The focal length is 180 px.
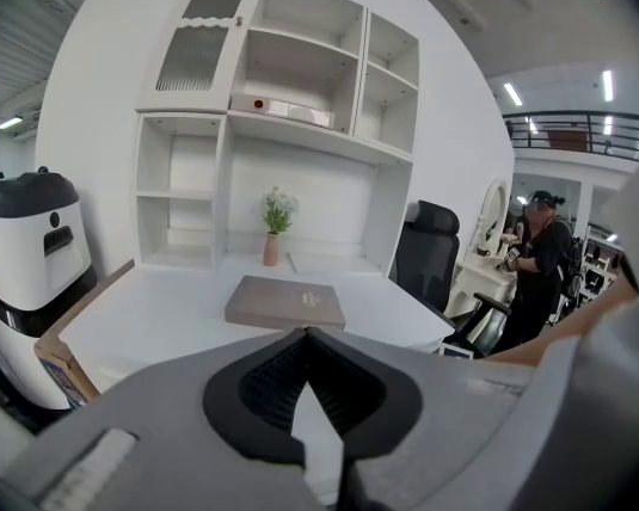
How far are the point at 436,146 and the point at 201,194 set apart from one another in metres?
1.305

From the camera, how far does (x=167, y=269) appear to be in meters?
0.503

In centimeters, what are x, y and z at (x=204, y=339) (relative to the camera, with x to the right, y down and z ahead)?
(-23.1, 17.7, 31.6)

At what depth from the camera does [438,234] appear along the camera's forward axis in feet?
3.408

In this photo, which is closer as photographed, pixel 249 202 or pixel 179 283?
pixel 179 283

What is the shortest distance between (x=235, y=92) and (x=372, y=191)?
0.760 m

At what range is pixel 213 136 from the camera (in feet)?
1.884

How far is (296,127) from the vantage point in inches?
18.81

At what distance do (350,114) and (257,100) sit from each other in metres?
0.311

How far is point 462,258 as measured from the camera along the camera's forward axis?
1.463 m

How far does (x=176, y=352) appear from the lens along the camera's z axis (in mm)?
265

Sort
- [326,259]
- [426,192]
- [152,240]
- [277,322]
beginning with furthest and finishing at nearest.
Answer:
[426,192], [326,259], [152,240], [277,322]

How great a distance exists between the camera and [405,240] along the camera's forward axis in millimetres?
977

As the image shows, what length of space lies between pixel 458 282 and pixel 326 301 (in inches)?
63.43

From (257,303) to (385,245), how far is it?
637 millimetres

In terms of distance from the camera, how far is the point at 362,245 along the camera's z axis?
99.0cm

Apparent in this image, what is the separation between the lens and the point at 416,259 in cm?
101.3

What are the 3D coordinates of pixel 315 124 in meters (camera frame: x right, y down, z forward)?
(-0.008, -0.410, 0.481)

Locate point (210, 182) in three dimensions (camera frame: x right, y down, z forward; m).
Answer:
(-0.457, -0.304, 0.645)

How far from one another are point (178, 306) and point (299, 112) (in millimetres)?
646

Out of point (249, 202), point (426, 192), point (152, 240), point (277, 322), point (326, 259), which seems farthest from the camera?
point (426, 192)

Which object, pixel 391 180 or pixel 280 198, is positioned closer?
pixel 280 198
